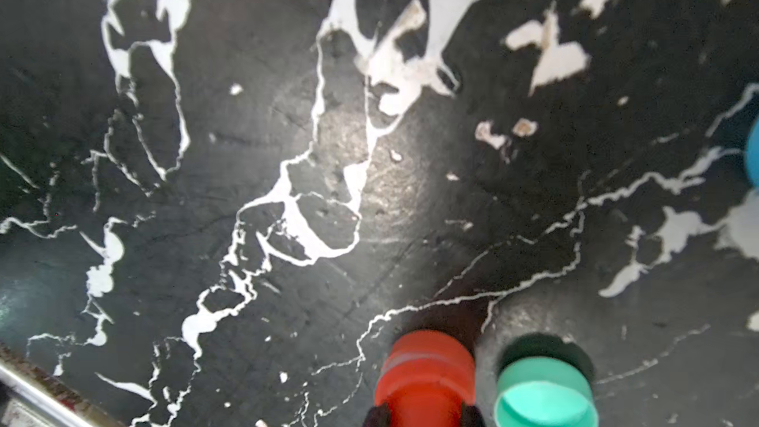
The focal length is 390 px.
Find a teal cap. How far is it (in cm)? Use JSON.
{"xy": [546, 415], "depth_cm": 10.6}
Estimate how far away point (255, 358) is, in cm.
12.2
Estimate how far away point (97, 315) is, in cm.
12.6
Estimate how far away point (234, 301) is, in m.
0.11
